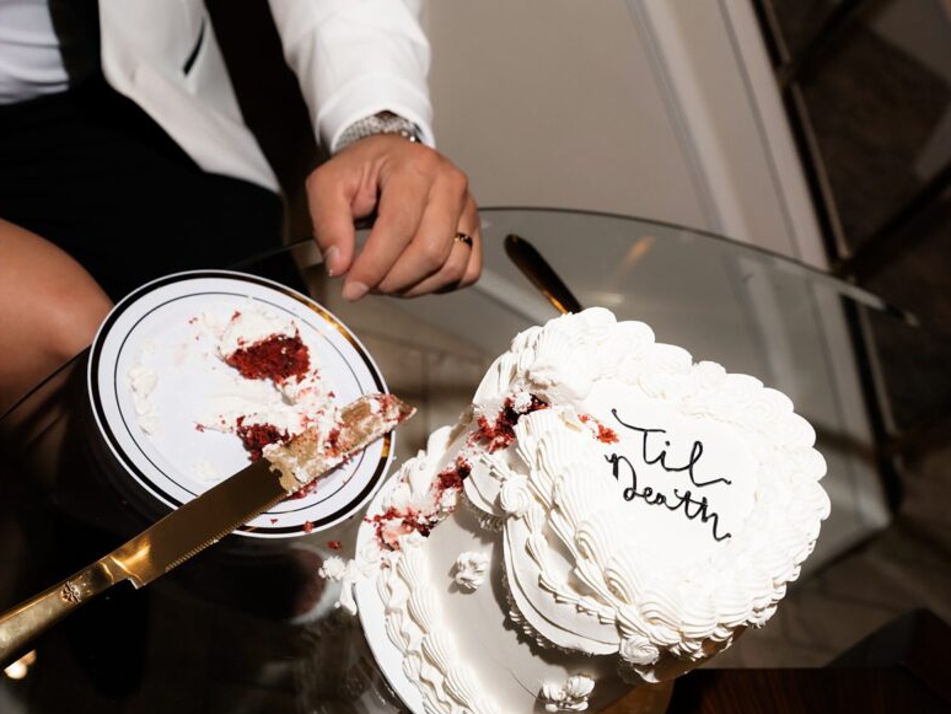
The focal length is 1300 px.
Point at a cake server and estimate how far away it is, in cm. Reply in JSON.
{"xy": [130, 564], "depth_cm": 64.5}
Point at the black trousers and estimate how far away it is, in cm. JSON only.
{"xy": [112, 186], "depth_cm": 94.5}
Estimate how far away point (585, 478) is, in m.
0.544
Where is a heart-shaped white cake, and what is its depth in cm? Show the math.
Location: (589, 535)
Edges: (415, 686), (766, 387)
Apparent size = √((766 − 415)² + (686 − 387)²) = 461 px
Real size ≈ 20.1 cm
Depth = focal length × real size / apparent size = 1300 × 20.1 / 461 = 56.7 cm
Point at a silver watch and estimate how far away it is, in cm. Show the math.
Location: (379, 128)
Edges: (334, 141), (415, 124)
Apparent size = √((415 − 334)² + (141 − 124)²) = 83 px
Real size ≈ 5.7 cm
Depth = focal length × real size / apparent size = 1300 × 5.7 / 83 = 89.3 cm
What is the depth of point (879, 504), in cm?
121.9
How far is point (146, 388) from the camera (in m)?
0.685
